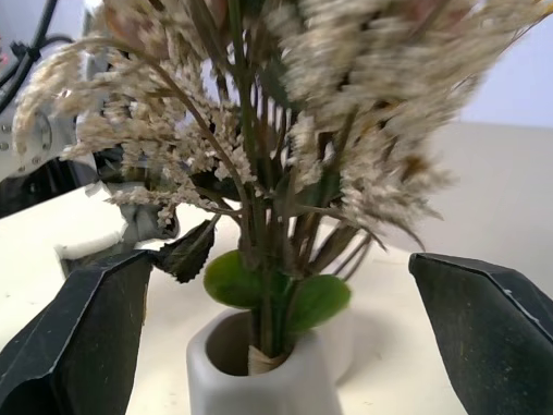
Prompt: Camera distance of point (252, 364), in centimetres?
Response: Around 14.8 centimetres

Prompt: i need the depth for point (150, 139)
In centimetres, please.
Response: Around 11.2 centimetres

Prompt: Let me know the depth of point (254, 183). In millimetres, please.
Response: Around 112 millimetres

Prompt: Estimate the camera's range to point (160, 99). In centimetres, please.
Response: Around 10.7 centimetres

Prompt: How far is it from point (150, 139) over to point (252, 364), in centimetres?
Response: Around 8.4 centimetres

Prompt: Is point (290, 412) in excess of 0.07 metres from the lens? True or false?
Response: True

